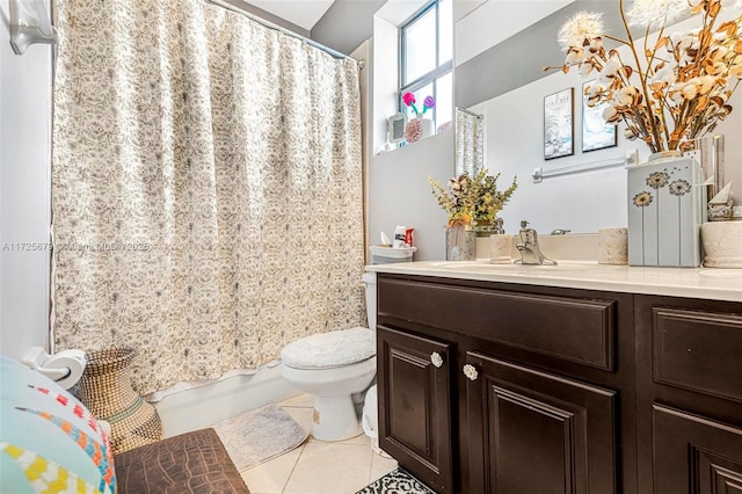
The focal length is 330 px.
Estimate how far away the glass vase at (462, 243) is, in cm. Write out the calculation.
Edge pixels: (460, 225), (460, 260)
Real size ~ 16.0 cm
Apparent size = 260 - 225 = 35 px
Distance from the camera = focal length * real size / apparent size = 330 * 16.0 / 35 = 150.9 cm
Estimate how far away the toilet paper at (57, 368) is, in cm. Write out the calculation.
Edge pixels: (22, 362), (86, 362)
Real size ~ 17.7 cm
Apparent size = 86 - 22 = 64 px
Distance from the camera = focal length * real size / apparent size = 330 * 17.7 / 64 = 91.3 cm
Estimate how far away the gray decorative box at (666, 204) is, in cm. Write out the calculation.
Edge pixels: (666, 158), (666, 267)
Real size ~ 30.4 cm
Apparent size = 267 - 158 = 109 px
Distance from the camera = focal length * real size / apparent size = 330 * 30.4 / 109 = 92.0 cm
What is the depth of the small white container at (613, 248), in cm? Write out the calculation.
Edge pixels: (613, 227), (613, 265)
Real size ~ 12.0 cm
Apparent size = 265 - 227 = 38 px
Distance from the camera = focal length * real size / apparent size = 330 * 12.0 / 38 = 104.2 cm
